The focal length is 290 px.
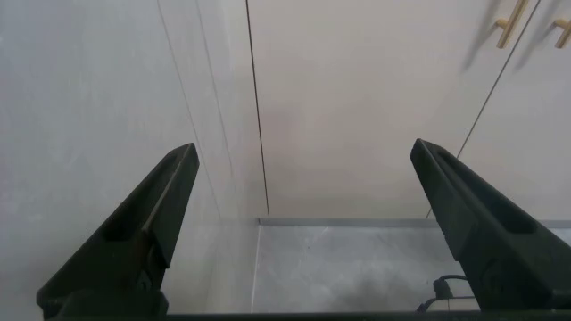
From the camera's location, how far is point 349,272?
755 mm

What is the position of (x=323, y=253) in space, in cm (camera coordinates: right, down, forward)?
(10.4, 24.1, 78.6)

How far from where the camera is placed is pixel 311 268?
2.492 ft

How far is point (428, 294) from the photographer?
2.373ft

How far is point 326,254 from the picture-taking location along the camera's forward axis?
2.574ft

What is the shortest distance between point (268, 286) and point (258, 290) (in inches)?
1.01

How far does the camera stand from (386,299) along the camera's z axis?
28.12 inches

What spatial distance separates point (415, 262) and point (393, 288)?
9.9 centimetres

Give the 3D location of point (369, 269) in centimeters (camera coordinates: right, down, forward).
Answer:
(22.2, 27.6, 76.0)

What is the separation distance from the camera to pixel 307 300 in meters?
0.711

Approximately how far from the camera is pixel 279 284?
732 millimetres

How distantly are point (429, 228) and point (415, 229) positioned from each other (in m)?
0.040

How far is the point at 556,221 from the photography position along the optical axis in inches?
31.50

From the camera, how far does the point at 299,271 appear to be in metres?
0.754

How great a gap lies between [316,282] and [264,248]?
0.161m

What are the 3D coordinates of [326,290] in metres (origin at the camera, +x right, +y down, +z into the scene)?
(0.105, 0.315, 0.727)
